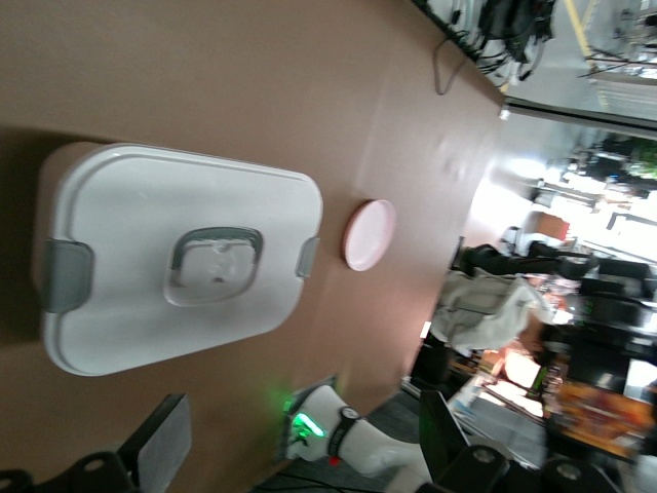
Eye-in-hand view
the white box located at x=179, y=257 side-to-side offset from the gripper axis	left by 0.15 meters
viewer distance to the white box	0.42 meters
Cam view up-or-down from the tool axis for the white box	up
